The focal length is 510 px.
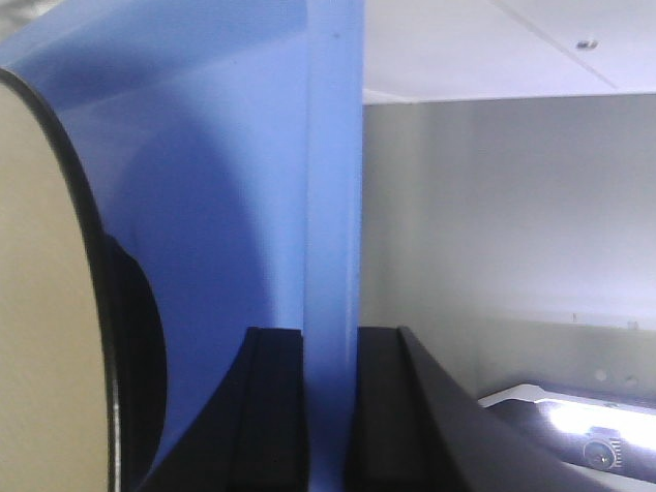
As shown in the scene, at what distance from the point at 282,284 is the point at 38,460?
100 mm

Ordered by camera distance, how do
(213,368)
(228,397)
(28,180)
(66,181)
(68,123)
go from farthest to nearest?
1. (68,123)
2. (213,368)
3. (28,180)
4. (66,181)
5. (228,397)

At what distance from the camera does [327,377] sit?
0.09m

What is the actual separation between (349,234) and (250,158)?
0.309 ft

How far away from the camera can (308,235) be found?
10.1 centimetres

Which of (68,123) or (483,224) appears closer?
(68,123)

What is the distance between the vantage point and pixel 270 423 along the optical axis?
0.08 meters

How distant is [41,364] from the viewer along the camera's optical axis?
7.04 inches

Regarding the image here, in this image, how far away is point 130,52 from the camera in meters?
0.19

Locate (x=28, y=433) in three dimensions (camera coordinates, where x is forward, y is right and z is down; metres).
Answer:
(0.179, -0.103, 0.064)

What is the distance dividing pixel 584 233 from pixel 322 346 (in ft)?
3.34

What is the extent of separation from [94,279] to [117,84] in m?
0.12

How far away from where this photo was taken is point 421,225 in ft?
3.82

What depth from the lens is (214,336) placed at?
202 mm

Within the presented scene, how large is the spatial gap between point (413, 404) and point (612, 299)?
1026 millimetres

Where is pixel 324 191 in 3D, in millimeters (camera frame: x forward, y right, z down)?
(100, -1, -11)

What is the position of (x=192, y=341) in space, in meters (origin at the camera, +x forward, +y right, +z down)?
(0.209, -0.055, 0.039)

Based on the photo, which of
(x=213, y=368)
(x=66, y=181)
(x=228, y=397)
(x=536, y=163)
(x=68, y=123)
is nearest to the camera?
(x=228, y=397)

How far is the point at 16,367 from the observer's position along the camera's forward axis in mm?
184

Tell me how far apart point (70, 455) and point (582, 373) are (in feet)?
3.36

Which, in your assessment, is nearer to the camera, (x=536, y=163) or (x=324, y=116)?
(x=324, y=116)

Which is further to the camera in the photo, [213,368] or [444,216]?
[444,216]

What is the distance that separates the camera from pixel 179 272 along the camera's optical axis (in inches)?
8.33
